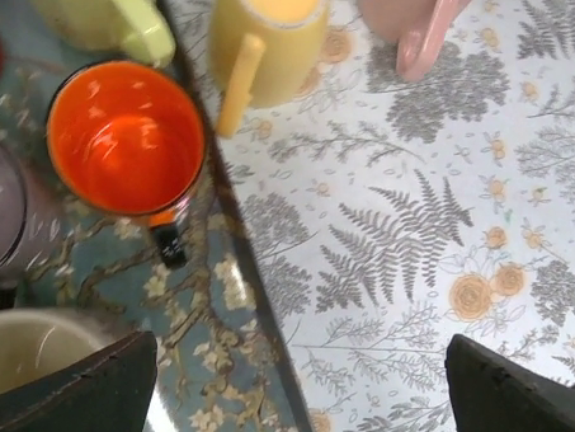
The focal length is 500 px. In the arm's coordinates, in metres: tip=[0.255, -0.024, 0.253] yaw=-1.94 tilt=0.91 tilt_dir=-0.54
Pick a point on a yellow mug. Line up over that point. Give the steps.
Yellow mug: at (269, 15)
Spot straight below the gripper: (235, 312)
Offset right in the picture ~ 0.008 m
Offset up in the picture ~ 0.174 m
Picture right, in the arm's axes = (cos(yaw), sin(yaw)) = (cos(-1.94), sin(-1.94)) = (-0.361, -0.933)
Picture up, in the arm's axes = (-sin(yaw), cos(yaw)) = (0.933, -0.361)
Move = offset right * picture right + offset up * picture up = 0.008 * (-0.361, -0.933) + 0.174 * (0.933, -0.361) = (0.159, -0.070) m
New position = tip + move = (0.255, -0.024) + (0.159, -0.070) = (0.414, -0.094) m
Length of the move = sqrt(0.159**2 + (-0.070)**2) = 0.174 m
Lined up before the move (within 0.02 m)? 0.174 >= 0.02, so no
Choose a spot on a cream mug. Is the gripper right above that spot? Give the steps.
Cream mug: at (4, 350)
Spot straight below the gripper: (235, 312)
Offset right in the picture ~ -0.132 m
Offset up in the picture ~ -0.018 m
Picture right, in the arm's axes = (cos(yaw), sin(yaw)) = (cos(-1.94), sin(-1.94)) = (-0.361, -0.933)
Picture up, in the arm's axes = (-sin(yaw), cos(yaw)) = (0.933, -0.361)
Move = offset right * picture right + offset up * picture up = -0.132 * (-0.361, -0.933) + (-0.018) * (0.933, -0.361) = (0.031, 0.130) m
New position = tip + move = (0.255, -0.024) + (0.031, 0.130) = (0.286, 0.106) m
Length of the move = sqrt(0.031**2 + 0.130**2) = 0.134 m
Lined up (within 0.02 m)? 0.134 >= 0.02, so no
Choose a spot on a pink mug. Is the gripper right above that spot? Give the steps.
Pink mug: at (410, 9)
Spot straight below the gripper: (235, 312)
Offset right in the picture ~ 0.118 m
Offset up in the picture ~ 0.224 m
Picture right, in the arm's axes = (cos(yaw), sin(yaw)) = (cos(-1.94), sin(-1.94)) = (-0.361, -0.933)
Picture up, in the arm's axes = (-sin(yaw), cos(yaw)) = (0.933, -0.361)
Move = offset right * picture right + offset up * picture up = 0.118 * (-0.361, -0.933) + 0.224 * (0.933, -0.361) = (0.166, -0.191) m
New position = tip + move = (0.255, -0.024) + (0.166, -0.191) = (0.421, -0.215) m
Length of the move = sqrt(0.166**2 + (-0.191)**2) = 0.253 m
Lined up (within 0.02 m)? 0.253 >= 0.02, so no
